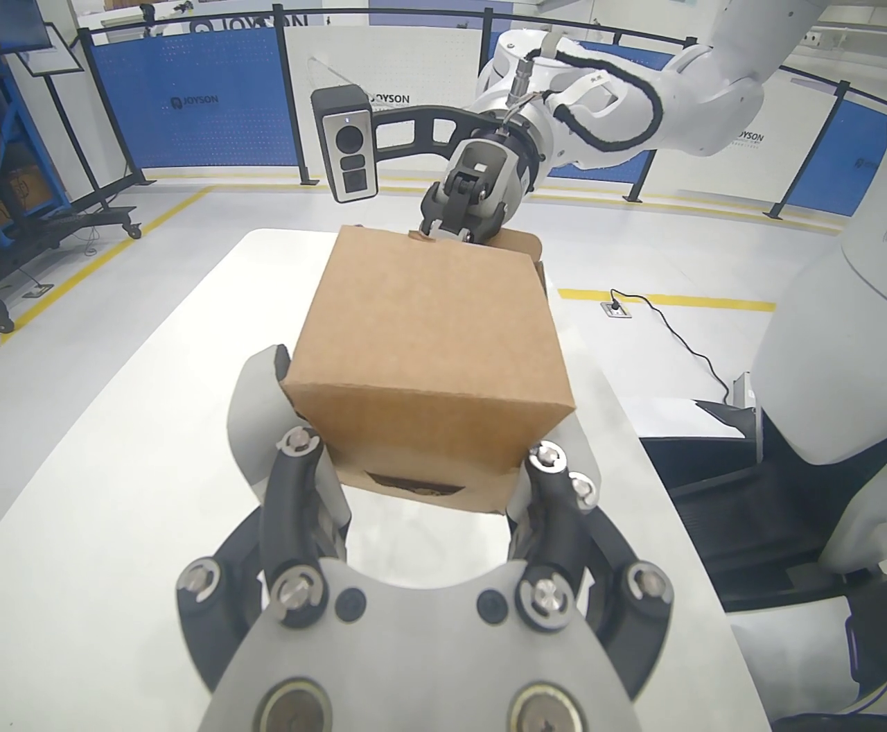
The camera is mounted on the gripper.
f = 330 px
For a 1.8 inches opening, is the small brown corrugated cardboard carton at pixel (429, 372) narrow enough? Write 1 for yes and 0 for no.
=> 0
Range to the small brown corrugated cardboard carton at pixel (429, 372) (inches)?
=> ~3.4 inches
